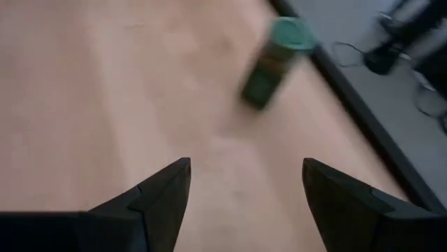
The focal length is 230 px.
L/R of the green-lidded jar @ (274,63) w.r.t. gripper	right
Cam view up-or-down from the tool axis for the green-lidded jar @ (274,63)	up
